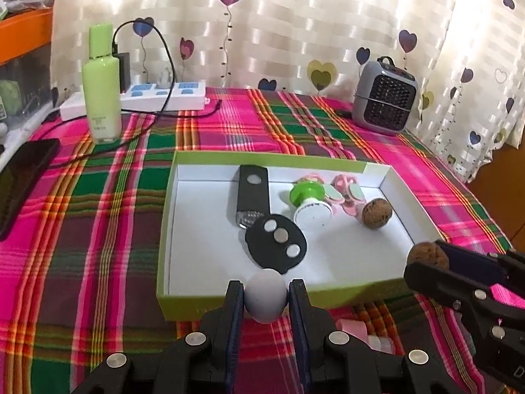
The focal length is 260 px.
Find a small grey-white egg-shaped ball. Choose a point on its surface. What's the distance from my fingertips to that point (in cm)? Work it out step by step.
Where the fingertips would meet: at (264, 289), depth ~ 13.1 cm
Small grey-white egg-shaped ball: at (265, 301), depth ~ 11.1 cm
Forward = object depth - fingertip depth = 11.1 - 13.1 = -2.0 cm
Right of the fingertips ~ 0.0 cm
Down from the fingertips ~ 0.0 cm
Total distance = sqrt(forward**2 + right**2 + down**2) = sqrt((-2.0)**2 + 0.0**2 + 0.0**2) = 2.0 cm
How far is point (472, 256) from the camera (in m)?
0.127
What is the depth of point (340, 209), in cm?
25.8
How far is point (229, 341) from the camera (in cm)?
7.8
